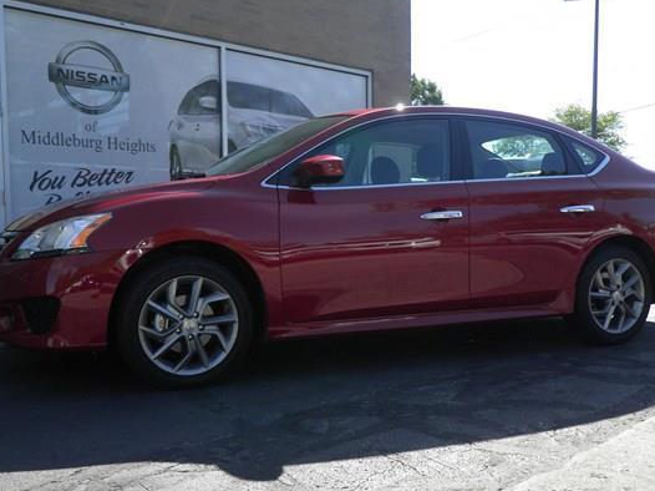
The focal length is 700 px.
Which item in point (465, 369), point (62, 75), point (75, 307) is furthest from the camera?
point (62, 75)

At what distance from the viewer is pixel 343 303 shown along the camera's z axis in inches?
163

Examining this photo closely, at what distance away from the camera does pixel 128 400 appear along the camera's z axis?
3.75m

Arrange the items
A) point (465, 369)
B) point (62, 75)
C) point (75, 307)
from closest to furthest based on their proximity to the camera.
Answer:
point (75, 307) < point (465, 369) < point (62, 75)

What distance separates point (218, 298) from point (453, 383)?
1445mm

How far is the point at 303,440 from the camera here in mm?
3138

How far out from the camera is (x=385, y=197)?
4310mm

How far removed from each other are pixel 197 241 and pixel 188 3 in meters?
5.15

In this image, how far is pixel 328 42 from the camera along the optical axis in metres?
9.55

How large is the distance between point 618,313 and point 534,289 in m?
0.80

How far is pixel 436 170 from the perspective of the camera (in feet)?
15.1

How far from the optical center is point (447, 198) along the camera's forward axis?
447 cm

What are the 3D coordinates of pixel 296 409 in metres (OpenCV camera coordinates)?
(-0.16, 0.84, 3.59)

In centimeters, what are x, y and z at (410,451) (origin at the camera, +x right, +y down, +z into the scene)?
(36, 89, 299)

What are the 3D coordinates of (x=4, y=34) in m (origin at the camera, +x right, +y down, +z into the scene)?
(-3.12, -2.04, 6.89)

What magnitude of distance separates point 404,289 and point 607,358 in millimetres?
1535

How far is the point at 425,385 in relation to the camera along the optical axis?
13.1 ft

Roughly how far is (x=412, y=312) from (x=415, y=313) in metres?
0.02

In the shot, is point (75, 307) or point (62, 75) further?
point (62, 75)

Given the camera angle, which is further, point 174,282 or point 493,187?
point 493,187

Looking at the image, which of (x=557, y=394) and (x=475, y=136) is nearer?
(x=557, y=394)

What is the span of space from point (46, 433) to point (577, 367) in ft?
10.2

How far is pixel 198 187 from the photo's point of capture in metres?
4.01
